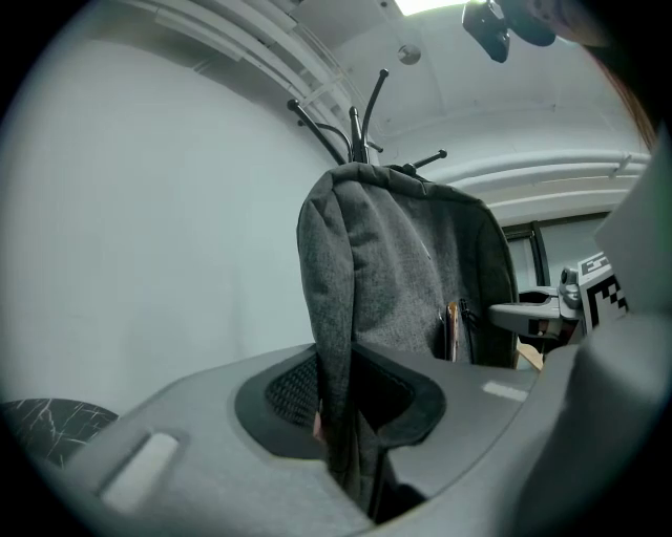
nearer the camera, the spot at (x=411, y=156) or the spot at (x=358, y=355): the spot at (x=358, y=355)
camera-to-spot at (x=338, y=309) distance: 9.6 cm
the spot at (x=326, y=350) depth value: 8.8 cm
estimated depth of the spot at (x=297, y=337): 97.4 cm
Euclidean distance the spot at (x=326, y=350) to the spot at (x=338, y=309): 2.6 cm
